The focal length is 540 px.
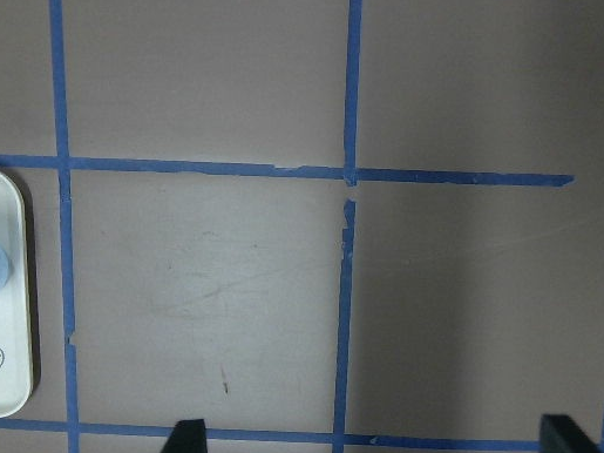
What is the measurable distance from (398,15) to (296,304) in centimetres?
25.3

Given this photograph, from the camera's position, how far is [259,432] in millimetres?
495

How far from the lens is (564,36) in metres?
0.427

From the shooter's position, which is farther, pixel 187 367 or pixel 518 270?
pixel 187 367

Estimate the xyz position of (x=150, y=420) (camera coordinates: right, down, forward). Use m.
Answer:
(-0.137, 0.177, 0.500)

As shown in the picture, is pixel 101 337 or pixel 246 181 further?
pixel 101 337

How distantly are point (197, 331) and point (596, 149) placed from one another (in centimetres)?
37.2

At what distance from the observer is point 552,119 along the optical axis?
0.437m

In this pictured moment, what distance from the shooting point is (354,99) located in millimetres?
445

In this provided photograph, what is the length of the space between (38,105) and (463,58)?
0.351m

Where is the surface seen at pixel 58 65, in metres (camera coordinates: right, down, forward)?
(-0.199, -0.132, 0.455)

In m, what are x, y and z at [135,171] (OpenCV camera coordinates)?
(-0.140, -0.046, 0.465)

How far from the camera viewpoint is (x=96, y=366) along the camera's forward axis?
0.495 m

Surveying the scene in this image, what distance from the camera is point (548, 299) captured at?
1.510 feet

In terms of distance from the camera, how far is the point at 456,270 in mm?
461

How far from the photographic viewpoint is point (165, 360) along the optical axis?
0.490 meters

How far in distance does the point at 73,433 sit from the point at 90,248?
0.176 metres

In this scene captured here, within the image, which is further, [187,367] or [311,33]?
[187,367]

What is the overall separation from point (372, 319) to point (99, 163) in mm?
268

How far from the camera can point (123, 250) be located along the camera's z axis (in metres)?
0.476

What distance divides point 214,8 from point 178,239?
191mm
